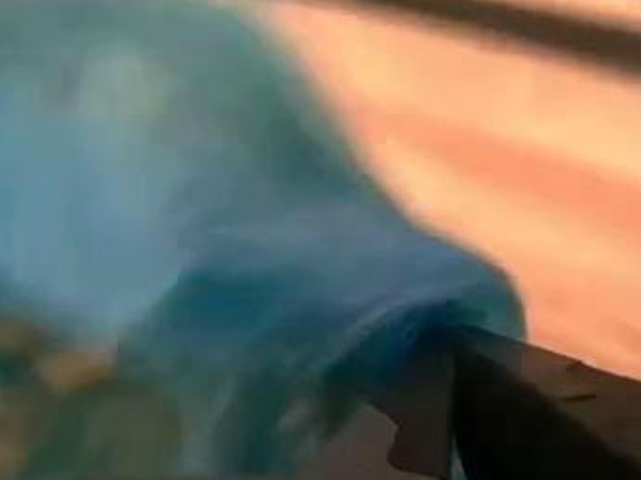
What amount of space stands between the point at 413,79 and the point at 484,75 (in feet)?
0.138

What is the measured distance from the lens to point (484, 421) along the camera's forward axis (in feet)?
0.263

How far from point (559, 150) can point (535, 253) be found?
0.186ft

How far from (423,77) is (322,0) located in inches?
3.43

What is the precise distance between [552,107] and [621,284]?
101 millimetres

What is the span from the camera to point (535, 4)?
31.8 cm

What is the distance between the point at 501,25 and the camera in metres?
0.329

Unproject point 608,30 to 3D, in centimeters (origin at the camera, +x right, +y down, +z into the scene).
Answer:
(14.9, -10.9, 29.9)

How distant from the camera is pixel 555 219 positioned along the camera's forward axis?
1.016ft

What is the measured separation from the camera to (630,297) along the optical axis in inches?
11.41

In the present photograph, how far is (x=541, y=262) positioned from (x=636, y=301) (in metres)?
0.051

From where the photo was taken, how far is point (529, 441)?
0.066 meters

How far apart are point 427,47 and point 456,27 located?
0.067ft

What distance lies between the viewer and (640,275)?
0.947ft

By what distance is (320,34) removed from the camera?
383 millimetres

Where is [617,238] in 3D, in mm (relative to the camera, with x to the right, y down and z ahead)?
(152, -1, 295)

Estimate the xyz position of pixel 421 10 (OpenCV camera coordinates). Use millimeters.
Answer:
(59, -135, 350)

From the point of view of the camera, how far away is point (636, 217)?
0.292m
